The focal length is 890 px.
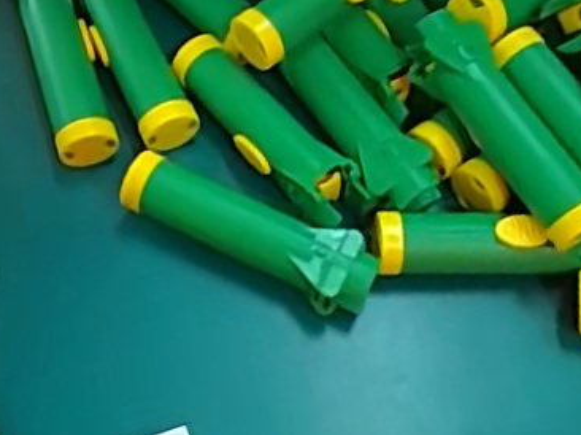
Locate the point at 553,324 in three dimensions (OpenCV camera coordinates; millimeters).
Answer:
(81, 33, 280)

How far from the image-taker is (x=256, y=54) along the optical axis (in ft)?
0.934

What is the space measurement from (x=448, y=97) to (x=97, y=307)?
0.133 metres

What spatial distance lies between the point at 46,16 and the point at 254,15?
0.254 ft

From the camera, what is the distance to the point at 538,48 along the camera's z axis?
28.0 centimetres

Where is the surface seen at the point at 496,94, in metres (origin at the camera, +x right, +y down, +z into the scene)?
(0.061, -0.037, 0.269)

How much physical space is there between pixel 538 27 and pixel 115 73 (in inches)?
5.57

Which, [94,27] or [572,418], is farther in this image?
[94,27]

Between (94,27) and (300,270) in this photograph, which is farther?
(94,27)

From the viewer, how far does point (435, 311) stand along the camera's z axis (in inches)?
11.15

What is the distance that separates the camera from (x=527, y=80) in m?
0.278

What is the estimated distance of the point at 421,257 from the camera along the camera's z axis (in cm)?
27.5

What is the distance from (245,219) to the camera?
0.271 m

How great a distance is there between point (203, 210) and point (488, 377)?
101 mm

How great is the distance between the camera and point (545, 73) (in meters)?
0.277

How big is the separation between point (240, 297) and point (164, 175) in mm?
46

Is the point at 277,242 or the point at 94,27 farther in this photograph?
the point at 94,27

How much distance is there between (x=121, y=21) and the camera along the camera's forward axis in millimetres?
308

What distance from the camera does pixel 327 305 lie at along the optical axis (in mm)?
273

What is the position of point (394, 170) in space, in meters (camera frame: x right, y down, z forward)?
(0.032, -0.014, 0.276)

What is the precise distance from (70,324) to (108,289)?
19 millimetres
